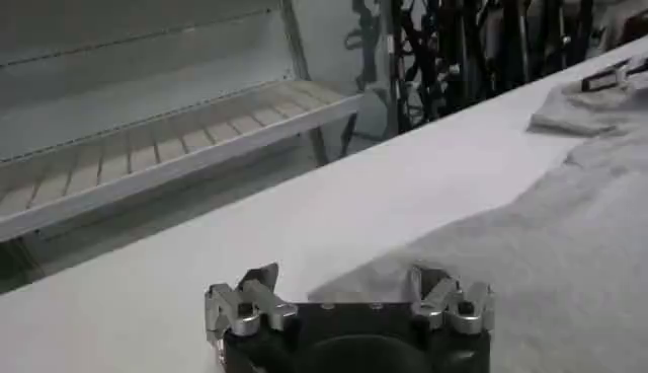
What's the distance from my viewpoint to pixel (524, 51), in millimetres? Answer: Approximately 1149 mm.
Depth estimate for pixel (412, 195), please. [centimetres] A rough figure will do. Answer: That's 32 cm.
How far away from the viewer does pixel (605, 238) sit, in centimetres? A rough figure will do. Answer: About 23 cm from the camera.
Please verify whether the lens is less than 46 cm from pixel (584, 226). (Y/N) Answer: Y.
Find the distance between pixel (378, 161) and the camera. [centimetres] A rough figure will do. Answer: Close to 38 cm.
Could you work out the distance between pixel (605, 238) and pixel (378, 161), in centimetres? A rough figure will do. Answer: My estimate is 21 cm.
